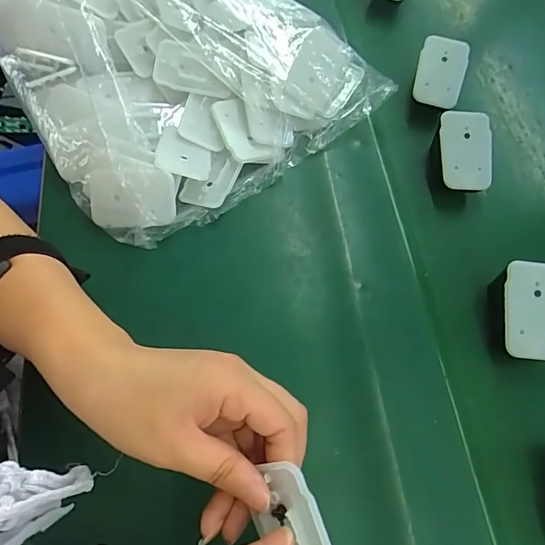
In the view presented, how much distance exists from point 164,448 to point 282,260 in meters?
0.18

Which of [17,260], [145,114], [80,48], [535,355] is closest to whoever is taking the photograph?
[17,260]

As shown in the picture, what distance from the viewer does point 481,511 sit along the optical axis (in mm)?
278

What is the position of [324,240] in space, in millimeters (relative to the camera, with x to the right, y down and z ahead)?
(42, -26, 349)

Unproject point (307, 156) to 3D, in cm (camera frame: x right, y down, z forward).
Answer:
(3.1, -10.3, 38.2)

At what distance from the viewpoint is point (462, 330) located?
0.33 meters

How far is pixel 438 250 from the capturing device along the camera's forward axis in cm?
35.6

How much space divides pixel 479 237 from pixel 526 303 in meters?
0.07

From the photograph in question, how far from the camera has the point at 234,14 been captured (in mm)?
363

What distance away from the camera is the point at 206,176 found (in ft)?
1.15

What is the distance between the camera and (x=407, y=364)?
1.029 feet

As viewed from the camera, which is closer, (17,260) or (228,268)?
(17,260)

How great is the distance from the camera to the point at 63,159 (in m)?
0.35

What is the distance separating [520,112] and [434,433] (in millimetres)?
315

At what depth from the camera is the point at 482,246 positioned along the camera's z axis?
355 mm

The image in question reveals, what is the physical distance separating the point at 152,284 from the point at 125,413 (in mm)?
161

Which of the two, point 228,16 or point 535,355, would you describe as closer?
point 535,355

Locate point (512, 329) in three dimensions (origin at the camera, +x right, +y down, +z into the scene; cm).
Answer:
(16.8, 4.0, 30.2)

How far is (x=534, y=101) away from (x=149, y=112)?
0.37 meters

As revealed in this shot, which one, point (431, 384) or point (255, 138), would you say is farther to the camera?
point (255, 138)

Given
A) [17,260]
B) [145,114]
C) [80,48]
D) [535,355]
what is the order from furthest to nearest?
[145,114] > [80,48] > [535,355] > [17,260]

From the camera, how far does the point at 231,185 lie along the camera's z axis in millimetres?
359

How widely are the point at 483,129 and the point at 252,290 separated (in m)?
0.23
